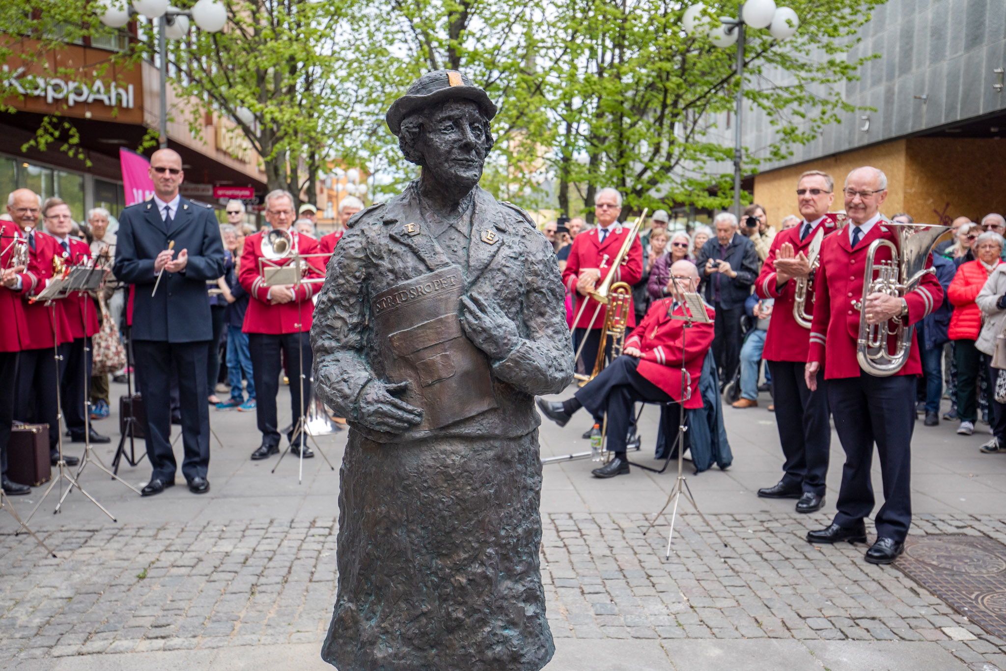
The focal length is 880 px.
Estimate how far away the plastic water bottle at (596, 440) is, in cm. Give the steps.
Opposite edges: (596, 423), (596, 461)
Real size ≈ 35.2 cm
Apparent size = 461 - 423 = 38 px
Distance from the camera = focal length * real size / apparent size = 880 * 35.2 / 38 = 815.2 cm
